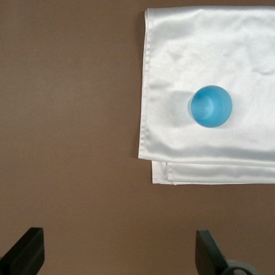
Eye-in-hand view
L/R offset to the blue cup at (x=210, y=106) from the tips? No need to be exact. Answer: 14 centimeters to the right, more or less.
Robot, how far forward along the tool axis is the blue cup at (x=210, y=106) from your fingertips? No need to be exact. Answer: About 30 centimeters.
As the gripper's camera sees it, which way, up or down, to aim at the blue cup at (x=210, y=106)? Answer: Nudge it up.
